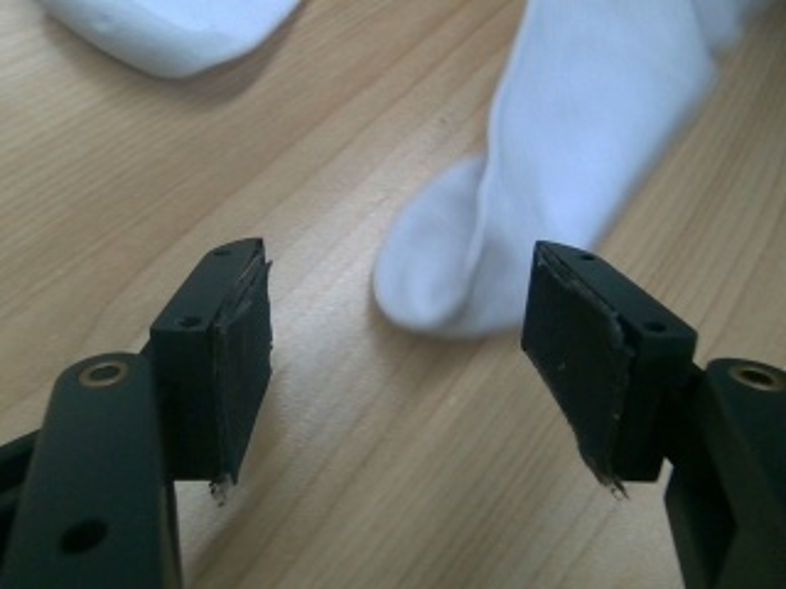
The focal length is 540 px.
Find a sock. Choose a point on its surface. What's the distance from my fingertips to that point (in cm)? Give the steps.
Where the fingertips would meet: at (387, 271), depth ≈ 10.8 cm
Sock: at (607, 79), depth ≈ 17.1 cm
Forward = object depth - fingertip depth = 17.1 - 10.8 = 6.3 cm
Right of the fingertips ≈ 7.4 cm
Down from the fingertips ≈ -6.5 cm
Total distance = √(forward² + right² + down²) = √(6.3² + 7.4² + (-6.5)²) = 11.7 cm
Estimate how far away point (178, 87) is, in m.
0.156
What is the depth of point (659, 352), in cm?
7.4
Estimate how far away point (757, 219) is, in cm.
16.1
